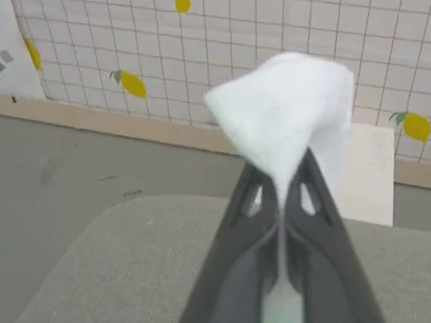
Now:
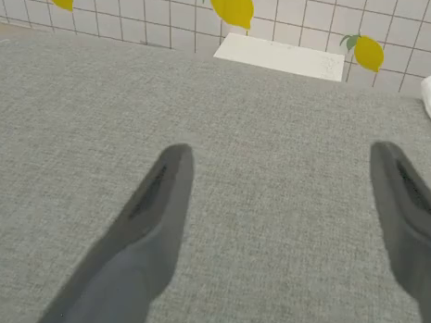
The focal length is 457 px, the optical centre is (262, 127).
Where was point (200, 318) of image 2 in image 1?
out of view
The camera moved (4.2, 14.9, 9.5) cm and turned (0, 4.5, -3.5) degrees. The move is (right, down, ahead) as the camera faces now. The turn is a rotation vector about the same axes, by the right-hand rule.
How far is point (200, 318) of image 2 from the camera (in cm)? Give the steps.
Match in image 1: out of view, so can't triangulate
Estimated depth: about 16.1 cm
